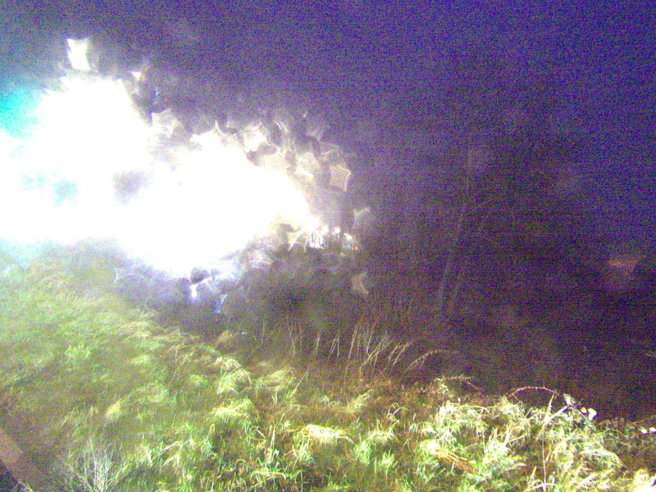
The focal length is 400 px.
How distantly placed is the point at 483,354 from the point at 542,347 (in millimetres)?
6822

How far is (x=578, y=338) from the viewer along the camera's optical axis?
113 feet

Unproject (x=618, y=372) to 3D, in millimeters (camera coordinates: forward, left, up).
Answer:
(21861, -16325, -6810)

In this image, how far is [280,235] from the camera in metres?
33.2

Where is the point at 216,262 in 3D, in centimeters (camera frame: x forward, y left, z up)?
(3148, 856, -124)

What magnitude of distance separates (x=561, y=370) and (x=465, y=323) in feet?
19.2

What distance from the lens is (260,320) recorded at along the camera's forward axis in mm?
23386

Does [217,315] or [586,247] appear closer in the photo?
[217,315]

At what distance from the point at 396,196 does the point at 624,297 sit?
42850mm

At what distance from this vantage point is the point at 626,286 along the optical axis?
223ft

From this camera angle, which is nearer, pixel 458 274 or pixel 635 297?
pixel 458 274

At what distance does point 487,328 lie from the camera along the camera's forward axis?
2652 centimetres

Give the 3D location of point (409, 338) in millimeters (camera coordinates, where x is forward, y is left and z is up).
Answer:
(23085, -4739, -5154)

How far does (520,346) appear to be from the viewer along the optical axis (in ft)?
80.9

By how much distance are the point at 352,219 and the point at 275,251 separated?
89.5 ft

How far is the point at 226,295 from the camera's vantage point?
22254 mm

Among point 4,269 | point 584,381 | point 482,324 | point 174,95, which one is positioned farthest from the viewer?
point 482,324

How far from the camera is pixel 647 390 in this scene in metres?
21.2

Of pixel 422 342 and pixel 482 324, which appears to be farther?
pixel 482 324

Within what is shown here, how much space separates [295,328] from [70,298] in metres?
17.2

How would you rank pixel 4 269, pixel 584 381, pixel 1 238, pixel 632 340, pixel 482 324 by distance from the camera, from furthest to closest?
1. pixel 632 340
2. pixel 482 324
3. pixel 584 381
4. pixel 1 238
5. pixel 4 269

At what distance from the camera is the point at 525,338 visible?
2736cm

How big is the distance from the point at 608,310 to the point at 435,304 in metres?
57.6
